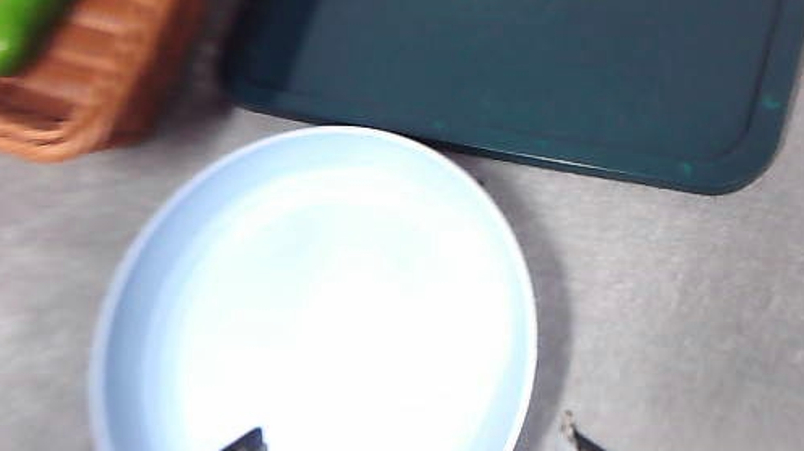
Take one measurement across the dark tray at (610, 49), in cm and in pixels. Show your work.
Actual size ≈ 26.8 cm
Opposite edges: (224, 57), (799, 57)
Size in the image = 799 - 224 = 575 px
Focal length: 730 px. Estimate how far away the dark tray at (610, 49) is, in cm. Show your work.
Distance = focal length * actual size / size in the image = 730 * 26.8 / 575 = 34.0 cm
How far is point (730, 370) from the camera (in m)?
0.279
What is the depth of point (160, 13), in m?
0.324
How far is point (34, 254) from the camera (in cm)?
38.9
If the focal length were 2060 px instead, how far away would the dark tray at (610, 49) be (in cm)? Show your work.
Distance = focal length * actual size / size in the image = 2060 * 26.8 / 575 = 96.0 cm
